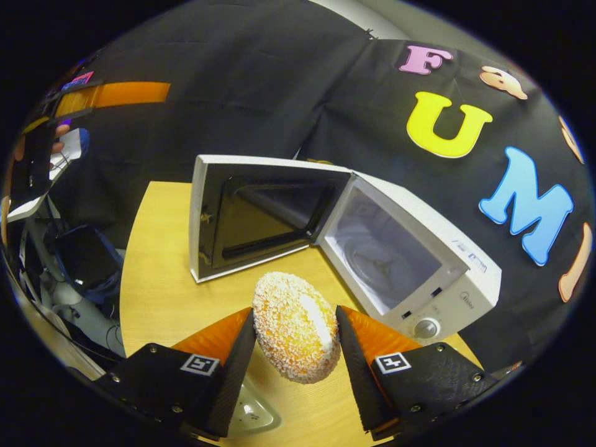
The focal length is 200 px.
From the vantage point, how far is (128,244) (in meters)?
0.302

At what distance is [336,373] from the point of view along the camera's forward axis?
23.6cm

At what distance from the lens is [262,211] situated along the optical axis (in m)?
0.312

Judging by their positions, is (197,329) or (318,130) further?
(318,130)

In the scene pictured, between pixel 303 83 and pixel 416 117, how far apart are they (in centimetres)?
60.5

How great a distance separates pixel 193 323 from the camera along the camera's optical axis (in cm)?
24.0

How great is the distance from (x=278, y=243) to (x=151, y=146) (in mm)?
1073

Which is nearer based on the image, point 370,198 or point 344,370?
point 344,370

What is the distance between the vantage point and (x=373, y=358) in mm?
68

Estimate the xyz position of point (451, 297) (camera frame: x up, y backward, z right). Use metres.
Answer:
(-0.118, -0.205, 0.221)

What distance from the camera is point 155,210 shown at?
422 mm

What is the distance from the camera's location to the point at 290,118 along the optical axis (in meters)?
0.935

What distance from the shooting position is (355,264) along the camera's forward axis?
44.4 centimetres

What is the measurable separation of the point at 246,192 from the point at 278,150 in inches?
34.79

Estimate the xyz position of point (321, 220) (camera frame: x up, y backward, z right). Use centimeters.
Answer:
(0.9, -47.9, 5.8)

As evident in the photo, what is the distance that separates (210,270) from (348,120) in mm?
945

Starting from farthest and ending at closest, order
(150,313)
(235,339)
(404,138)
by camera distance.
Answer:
(404,138) > (150,313) > (235,339)
